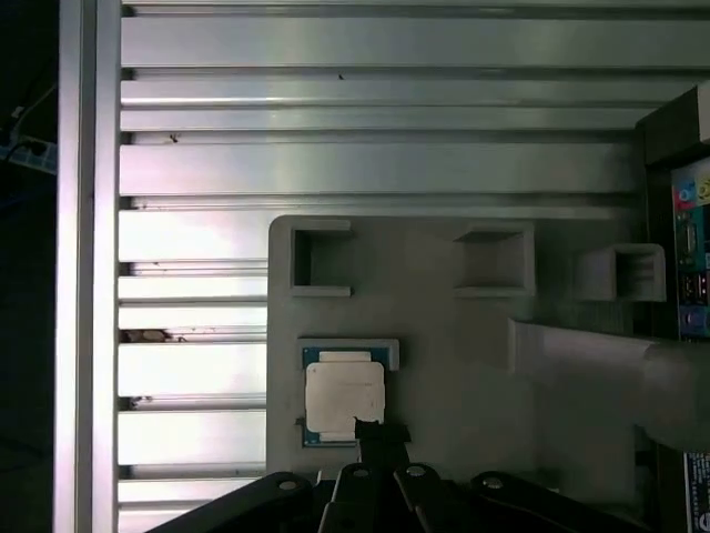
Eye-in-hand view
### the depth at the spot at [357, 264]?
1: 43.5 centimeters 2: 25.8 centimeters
2

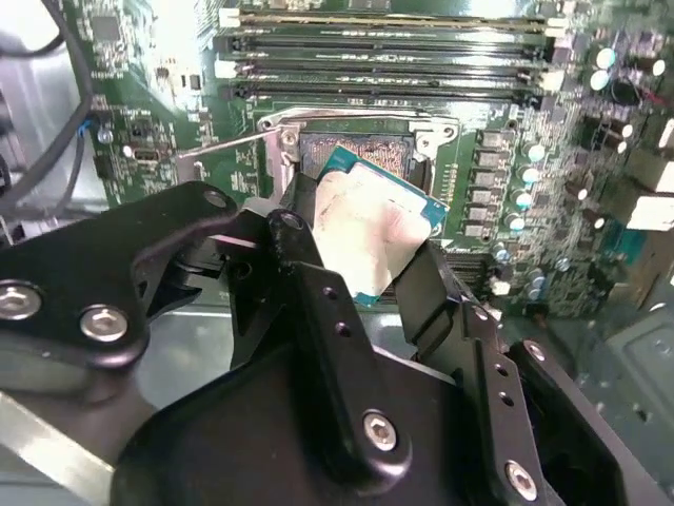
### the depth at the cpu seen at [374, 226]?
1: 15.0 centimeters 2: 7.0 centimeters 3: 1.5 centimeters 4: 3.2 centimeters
1

